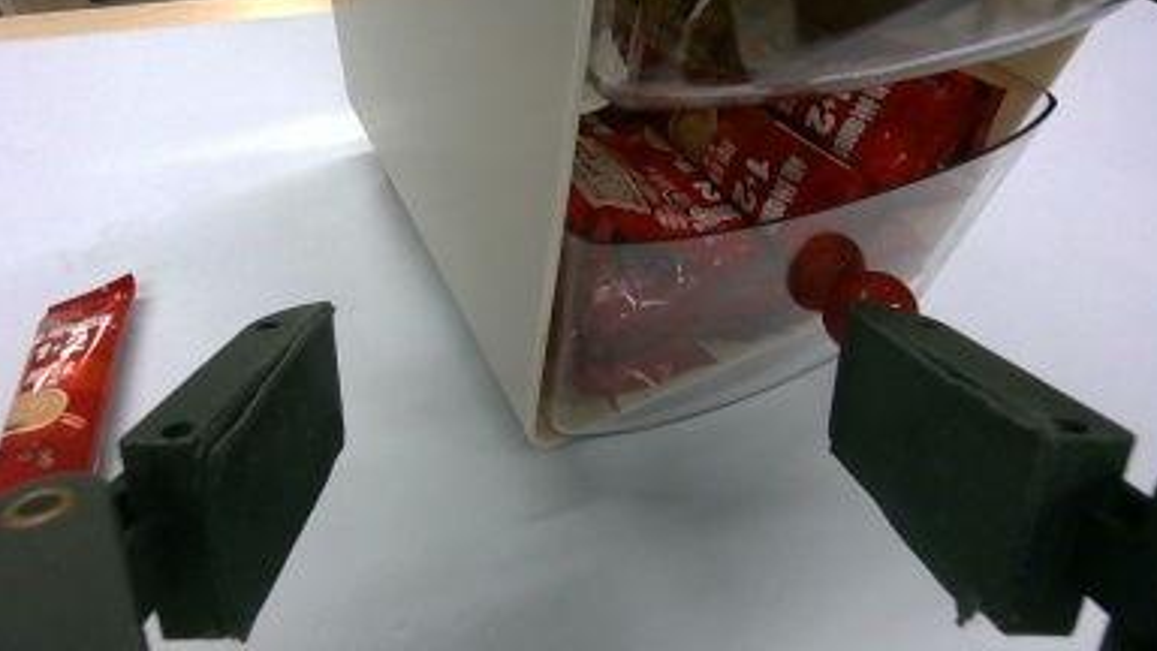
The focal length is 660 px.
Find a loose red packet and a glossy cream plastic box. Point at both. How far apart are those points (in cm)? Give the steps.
Loose red packet: pixel (58, 387), depth ~ 15.8 cm
Glossy cream plastic box: pixel (462, 155), depth ~ 13.4 cm
Gap in the image plane ~ 11.3 cm
Depth gap = 15.8 - 13.4 = 2.4 cm
Straight-line distance = sqrt(gap in the image plane**2 + depth gap**2) = sqrt(11.3**2 + 2.4**2) = 11.6 cm
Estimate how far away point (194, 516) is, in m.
0.06
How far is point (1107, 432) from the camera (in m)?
0.06
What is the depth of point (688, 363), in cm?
14.8
